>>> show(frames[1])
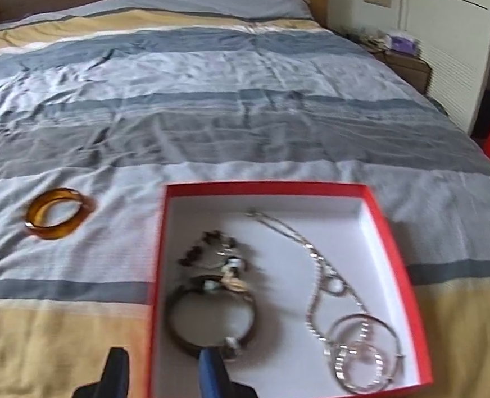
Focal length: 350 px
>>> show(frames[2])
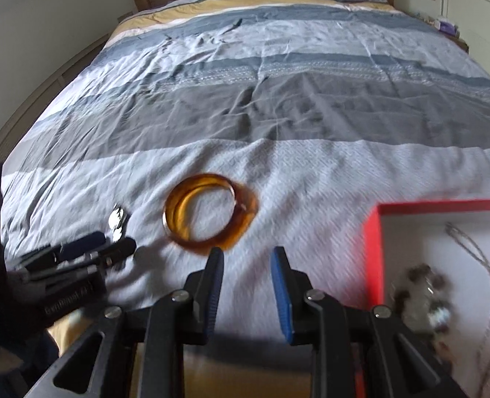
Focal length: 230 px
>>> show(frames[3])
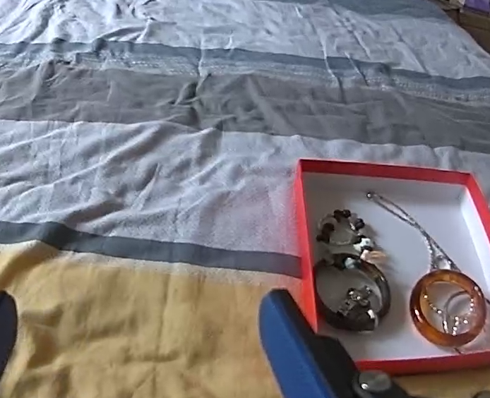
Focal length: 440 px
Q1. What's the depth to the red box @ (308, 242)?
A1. approx. 350 mm

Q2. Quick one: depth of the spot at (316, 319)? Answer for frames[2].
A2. approx. 69 mm

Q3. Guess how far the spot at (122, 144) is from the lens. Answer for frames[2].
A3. approx. 282 mm

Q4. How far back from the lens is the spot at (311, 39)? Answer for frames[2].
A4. approx. 395 mm

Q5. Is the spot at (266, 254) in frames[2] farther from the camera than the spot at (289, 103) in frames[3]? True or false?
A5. false

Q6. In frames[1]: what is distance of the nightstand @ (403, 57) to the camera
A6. approx. 1521 mm

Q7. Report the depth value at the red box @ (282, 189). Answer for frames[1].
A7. approx. 341 mm

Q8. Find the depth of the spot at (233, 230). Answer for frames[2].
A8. approx. 179 mm

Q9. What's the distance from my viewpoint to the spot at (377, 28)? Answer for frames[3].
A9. approx. 906 mm

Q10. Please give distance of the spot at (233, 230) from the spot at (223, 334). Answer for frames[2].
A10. approx. 81 mm

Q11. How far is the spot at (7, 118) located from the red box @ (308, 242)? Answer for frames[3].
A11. approx. 400 mm

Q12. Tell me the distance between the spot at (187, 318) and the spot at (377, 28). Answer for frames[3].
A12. approx. 828 mm

